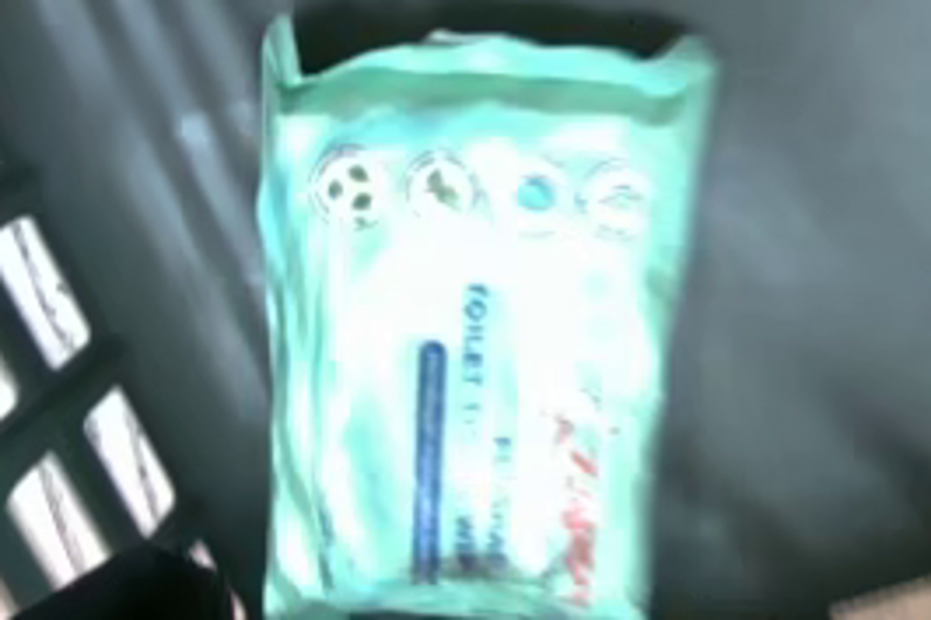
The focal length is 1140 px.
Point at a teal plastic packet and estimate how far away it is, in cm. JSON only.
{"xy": [477, 155], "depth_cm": 20.0}
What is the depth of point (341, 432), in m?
0.21
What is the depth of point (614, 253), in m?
0.21
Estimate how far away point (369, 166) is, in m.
0.20
